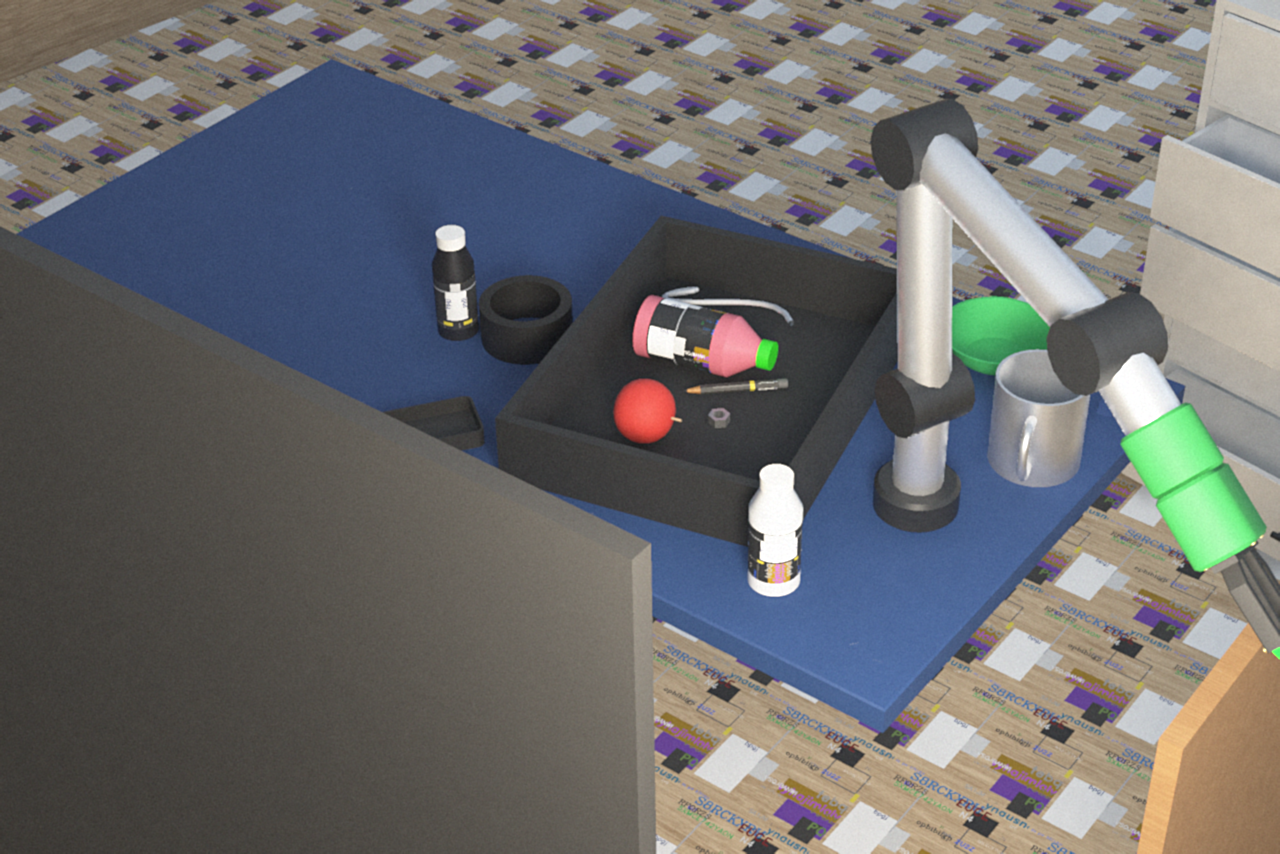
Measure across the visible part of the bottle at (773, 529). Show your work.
Actual span: about 4.8 cm
Edges: (748, 529), (801, 531)
Span in the image = sqrt((801 - 748)^2 + (531 - 529)^2) = 53 px
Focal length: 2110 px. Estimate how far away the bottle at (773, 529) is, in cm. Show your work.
Depth = focal length * actual span / span in the image = 2110 * 4.8 / 53 = 191.1 cm
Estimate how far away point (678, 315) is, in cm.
219.6
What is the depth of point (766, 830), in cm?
290.2
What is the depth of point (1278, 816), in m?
2.045
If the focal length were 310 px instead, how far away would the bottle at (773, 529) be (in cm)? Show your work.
Depth = focal length * actual span / span in the image = 310 * 4.8 / 53 = 28.1 cm
